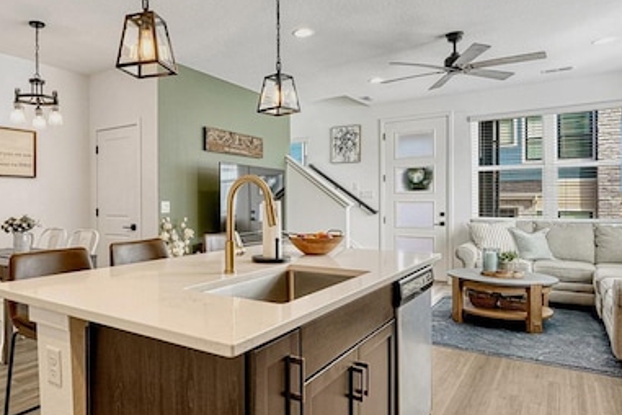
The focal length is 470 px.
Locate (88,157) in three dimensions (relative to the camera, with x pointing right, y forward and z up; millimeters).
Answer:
(-2538, 4979, 570)

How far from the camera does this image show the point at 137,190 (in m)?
4.63

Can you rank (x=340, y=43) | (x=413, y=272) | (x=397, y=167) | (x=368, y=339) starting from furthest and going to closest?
(x=397, y=167) > (x=340, y=43) > (x=413, y=272) > (x=368, y=339)

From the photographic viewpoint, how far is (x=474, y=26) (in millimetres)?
4121

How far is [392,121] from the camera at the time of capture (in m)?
7.13

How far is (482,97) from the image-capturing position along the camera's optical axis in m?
6.69

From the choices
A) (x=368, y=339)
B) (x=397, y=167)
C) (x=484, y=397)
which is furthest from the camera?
(x=397, y=167)

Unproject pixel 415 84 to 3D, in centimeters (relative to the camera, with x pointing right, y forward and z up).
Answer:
(124, 601, 153)

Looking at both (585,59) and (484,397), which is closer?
(484,397)

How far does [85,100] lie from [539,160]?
570 cm

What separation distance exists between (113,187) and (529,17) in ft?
13.6

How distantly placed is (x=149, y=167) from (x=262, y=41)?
1653 millimetres

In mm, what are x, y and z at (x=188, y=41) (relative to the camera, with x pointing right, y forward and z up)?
(-1104, 4013, 1484)

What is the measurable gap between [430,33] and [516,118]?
293cm

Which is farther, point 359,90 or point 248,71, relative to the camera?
point 359,90

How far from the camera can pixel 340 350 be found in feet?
4.98

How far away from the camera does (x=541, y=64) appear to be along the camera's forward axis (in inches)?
218

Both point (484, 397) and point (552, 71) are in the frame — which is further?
point (552, 71)

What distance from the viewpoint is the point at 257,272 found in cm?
200

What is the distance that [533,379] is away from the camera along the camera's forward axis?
3.35m

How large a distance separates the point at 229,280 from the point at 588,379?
2765 millimetres

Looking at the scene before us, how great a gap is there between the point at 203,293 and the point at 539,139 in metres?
6.08

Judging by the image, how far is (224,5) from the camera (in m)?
3.33
